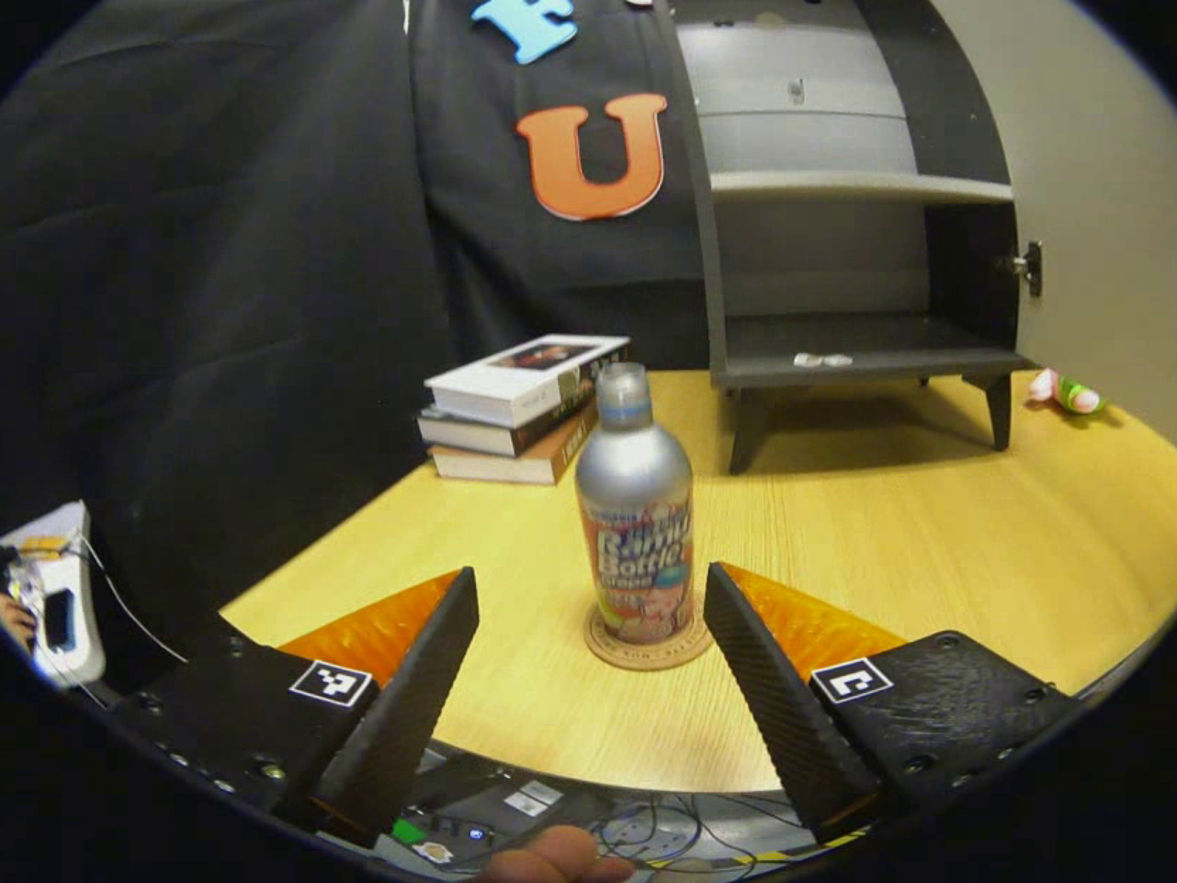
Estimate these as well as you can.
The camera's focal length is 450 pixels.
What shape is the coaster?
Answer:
The coaster is round and flat.
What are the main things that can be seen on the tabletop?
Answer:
bottle, coaster, books, cabinet, small toy-like object
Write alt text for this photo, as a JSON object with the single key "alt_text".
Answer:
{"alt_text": "A gripper reaching toward a bottle on a wooden table, with a stack of books and an open cabinet behind it."}
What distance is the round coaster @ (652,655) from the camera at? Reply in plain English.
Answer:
The round coaster @ (652,655) lies at roughly 0.243 m from the camera.
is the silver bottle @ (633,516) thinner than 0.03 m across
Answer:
No
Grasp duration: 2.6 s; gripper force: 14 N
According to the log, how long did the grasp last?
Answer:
2.6 s
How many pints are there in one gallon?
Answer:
8 pints
